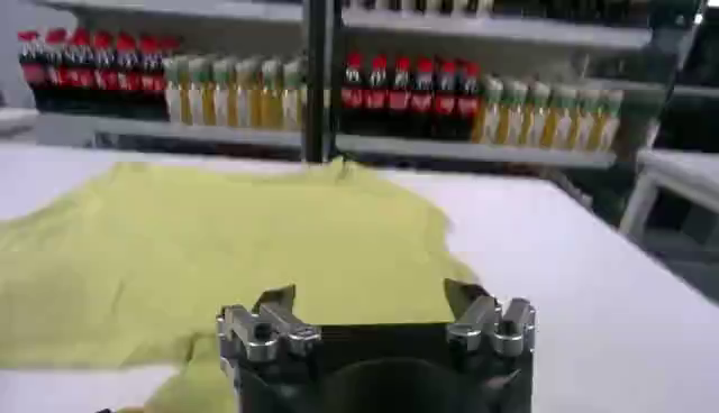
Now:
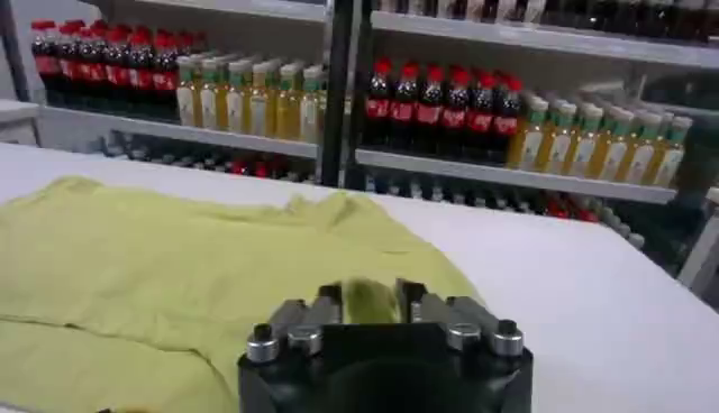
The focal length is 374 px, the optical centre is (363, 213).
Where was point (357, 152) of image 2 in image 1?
[337, 138]
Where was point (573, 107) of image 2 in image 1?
[524, 87]
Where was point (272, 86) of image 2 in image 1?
[255, 83]
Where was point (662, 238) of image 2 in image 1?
[605, 198]
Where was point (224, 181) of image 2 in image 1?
[231, 164]
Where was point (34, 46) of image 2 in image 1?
[21, 56]
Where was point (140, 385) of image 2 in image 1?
[217, 289]
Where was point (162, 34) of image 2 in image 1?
[144, 39]
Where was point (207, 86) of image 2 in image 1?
[193, 86]
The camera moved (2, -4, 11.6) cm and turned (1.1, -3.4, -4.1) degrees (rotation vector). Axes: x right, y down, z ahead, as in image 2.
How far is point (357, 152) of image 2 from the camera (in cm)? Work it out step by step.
Match in image 1: (337, 138)
Lens distortion: small
Without the rotation = (337, 138) rotated by (-1.1, 3.4, 4.1) degrees = (364, 145)
Parallax in x = 364 - 357 = 7 px, too small to triangulate
Estimated depth ~ 102.7 cm
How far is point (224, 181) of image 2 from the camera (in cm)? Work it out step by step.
Match in image 1: (231, 164)
Lens distortion: small
Without the rotation = (231, 164) rotated by (-1.1, 3.4, 4.1) degrees = (259, 164)
Parallax in x = 259 - 224 = 35 px
Pixels from centre = 259 - 363 = -104 px
Depth = (focal length * move right - pixels from centre * move ahead) / parallax = (374 * 2 - (-104) * 11.6) / 35 = (748 - (-1206.4)) / 35 = 1954.4 / 35 = 55.8 cm
